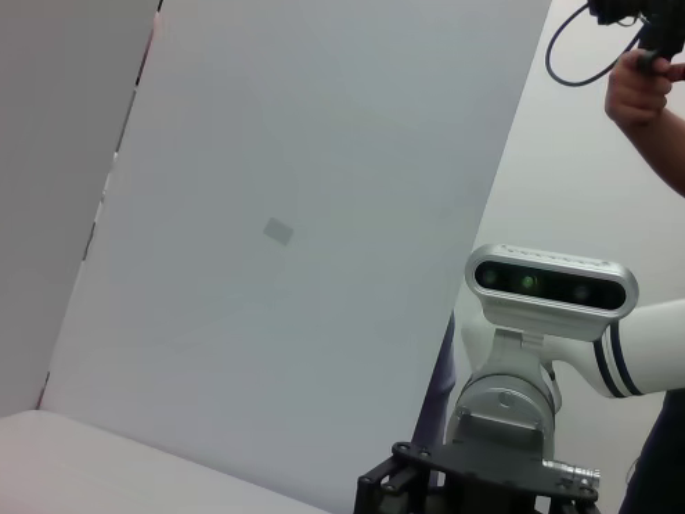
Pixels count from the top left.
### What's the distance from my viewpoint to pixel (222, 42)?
36.4 inches.

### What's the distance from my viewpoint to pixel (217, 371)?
36.0 inches.

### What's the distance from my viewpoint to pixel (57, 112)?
30.7 inches.

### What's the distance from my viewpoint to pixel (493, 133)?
34.9 inches.

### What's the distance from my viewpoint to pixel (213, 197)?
36.2 inches.

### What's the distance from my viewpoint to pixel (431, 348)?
35.0 inches.

